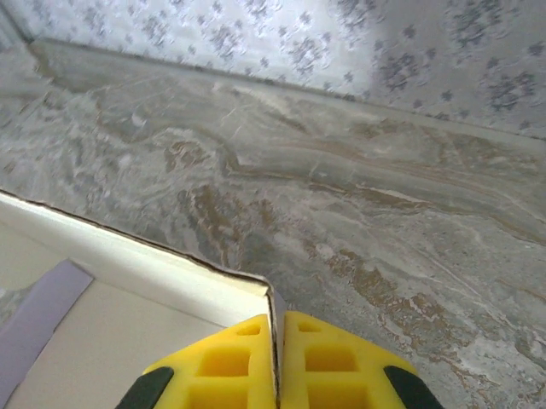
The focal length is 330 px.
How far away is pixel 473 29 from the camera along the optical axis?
1.046 ft

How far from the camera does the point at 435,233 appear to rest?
0.298 m

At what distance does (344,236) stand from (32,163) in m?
0.369

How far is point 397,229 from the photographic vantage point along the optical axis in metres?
0.303

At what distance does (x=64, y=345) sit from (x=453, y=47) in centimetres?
45.2

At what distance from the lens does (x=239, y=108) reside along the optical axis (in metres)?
0.419

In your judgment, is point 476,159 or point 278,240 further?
point 476,159

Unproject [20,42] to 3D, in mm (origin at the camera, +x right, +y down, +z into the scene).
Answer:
(-437, -280, 568)

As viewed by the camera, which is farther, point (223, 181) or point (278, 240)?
point (223, 181)

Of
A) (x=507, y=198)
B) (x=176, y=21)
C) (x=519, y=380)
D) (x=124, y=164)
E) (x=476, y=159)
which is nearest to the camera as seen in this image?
(x=519, y=380)

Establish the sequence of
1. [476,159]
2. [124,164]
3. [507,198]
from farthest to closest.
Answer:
[124,164] > [476,159] > [507,198]

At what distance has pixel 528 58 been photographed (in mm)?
319

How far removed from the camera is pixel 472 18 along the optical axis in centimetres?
31.2

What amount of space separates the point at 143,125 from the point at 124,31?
20.3 cm

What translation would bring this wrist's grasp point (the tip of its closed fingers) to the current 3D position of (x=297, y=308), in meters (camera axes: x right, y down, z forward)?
(0.018, 0.049, 0.175)

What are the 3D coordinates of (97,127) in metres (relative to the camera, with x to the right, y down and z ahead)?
(-0.224, -0.099, 0.420)

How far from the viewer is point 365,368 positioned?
62 mm

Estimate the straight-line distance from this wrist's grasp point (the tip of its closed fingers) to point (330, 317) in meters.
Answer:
0.183

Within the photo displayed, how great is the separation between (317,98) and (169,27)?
0.236 metres

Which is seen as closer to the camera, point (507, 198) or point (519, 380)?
point (519, 380)

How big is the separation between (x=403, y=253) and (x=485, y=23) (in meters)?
0.232

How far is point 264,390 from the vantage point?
0.185 feet

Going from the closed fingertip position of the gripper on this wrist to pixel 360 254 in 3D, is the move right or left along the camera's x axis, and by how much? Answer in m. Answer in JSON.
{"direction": "right", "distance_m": 0.074}

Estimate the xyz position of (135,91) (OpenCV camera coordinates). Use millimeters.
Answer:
(-192, -157, 458)

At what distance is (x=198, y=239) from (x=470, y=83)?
1.087ft

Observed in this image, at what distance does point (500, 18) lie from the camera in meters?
0.304

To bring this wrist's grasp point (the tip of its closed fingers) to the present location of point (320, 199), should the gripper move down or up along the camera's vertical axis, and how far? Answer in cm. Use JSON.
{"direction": "up", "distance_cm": 4.0}
